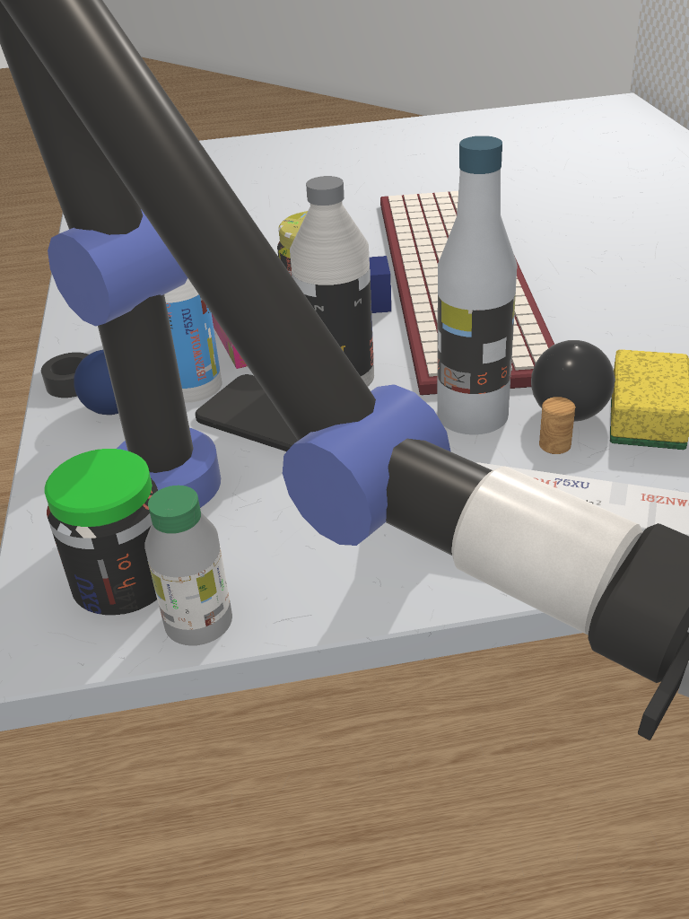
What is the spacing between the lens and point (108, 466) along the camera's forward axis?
0.615 m

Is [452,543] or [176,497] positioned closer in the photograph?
[452,543]

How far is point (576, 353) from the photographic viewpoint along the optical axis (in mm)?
749

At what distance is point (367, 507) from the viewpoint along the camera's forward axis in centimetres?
47.7

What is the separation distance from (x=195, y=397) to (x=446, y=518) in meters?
0.425

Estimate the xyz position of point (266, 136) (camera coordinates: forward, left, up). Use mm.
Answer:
(1418, 116, 483)

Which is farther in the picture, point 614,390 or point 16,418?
point 16,418

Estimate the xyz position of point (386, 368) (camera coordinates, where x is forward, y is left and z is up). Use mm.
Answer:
(872, -38, 84)

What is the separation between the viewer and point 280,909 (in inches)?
46.64

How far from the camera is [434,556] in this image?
2.187 ft

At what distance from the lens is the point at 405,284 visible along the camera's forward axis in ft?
3.194

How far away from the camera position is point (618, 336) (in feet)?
2.936

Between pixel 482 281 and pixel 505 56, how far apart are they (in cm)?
295.4

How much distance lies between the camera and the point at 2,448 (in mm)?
2028

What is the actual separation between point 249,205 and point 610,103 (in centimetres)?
62.6

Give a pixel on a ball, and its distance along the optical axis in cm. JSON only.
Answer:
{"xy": [574, 377], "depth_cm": 74.3}

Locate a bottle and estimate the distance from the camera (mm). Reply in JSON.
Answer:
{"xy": [335, 271], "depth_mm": 767}

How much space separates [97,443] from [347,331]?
232 millimetres

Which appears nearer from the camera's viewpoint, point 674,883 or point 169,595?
point 169,595
